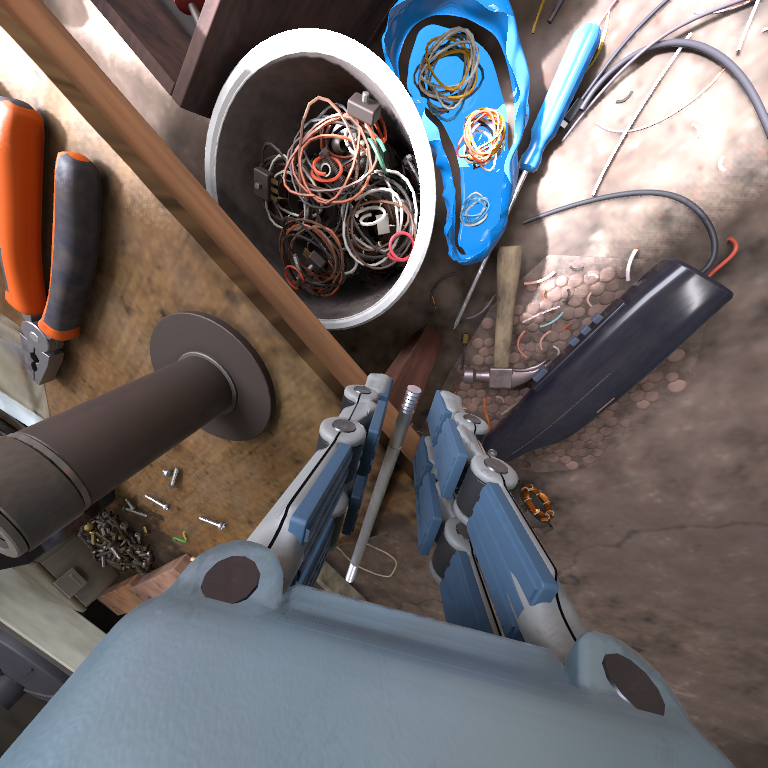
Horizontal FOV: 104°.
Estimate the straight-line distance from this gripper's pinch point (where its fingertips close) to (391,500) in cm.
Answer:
8.3

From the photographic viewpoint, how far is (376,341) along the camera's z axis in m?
0.52

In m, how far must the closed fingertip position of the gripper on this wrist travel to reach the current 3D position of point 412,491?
0.07

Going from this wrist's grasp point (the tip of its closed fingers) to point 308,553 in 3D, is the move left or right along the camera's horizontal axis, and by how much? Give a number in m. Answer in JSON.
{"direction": "left", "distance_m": 0.026}

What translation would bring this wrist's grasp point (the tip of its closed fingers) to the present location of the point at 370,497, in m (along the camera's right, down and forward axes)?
(-0.019, 0.054, 0.068)

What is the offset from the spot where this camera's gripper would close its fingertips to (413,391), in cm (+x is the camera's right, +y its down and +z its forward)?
(0.6, -2.4, 1.0)

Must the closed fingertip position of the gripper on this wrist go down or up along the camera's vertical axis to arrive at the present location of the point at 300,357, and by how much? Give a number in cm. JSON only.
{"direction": "up", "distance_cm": 4.3}

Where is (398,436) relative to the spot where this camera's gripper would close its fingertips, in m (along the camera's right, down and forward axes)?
(-0.001, 0.003, 0.025)

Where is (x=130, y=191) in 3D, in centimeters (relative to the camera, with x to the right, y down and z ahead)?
(-13.6, -10.3, 16.0)

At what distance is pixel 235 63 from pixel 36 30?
0.458ft

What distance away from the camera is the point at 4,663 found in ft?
1.76

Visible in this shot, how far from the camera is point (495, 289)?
1.409 ft

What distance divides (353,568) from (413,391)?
18.1 centimetres

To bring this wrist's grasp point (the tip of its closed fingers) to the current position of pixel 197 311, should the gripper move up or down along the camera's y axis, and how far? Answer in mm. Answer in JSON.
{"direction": "up", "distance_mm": 72}

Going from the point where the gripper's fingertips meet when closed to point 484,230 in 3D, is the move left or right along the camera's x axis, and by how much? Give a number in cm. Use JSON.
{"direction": "right", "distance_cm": 12.6}

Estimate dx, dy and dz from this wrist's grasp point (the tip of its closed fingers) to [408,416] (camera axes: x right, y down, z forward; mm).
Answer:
(4, -10, 17)

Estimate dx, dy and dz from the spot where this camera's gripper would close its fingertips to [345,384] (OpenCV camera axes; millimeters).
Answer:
(-36, -27, 60)

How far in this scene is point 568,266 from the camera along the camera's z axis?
1.276ft

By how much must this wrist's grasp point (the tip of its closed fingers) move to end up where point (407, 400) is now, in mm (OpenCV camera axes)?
(3, -19, 13)
